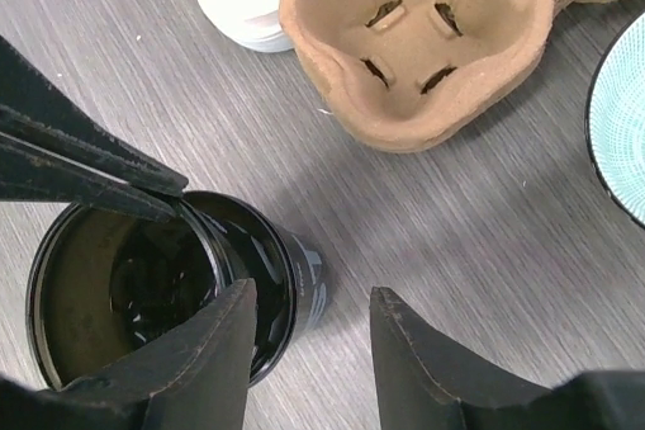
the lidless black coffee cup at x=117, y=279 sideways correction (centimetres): left: 8.1
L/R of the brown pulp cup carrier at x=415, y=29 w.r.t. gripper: right
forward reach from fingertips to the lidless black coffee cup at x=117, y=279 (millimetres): 35
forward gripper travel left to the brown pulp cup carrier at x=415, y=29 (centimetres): 16.2
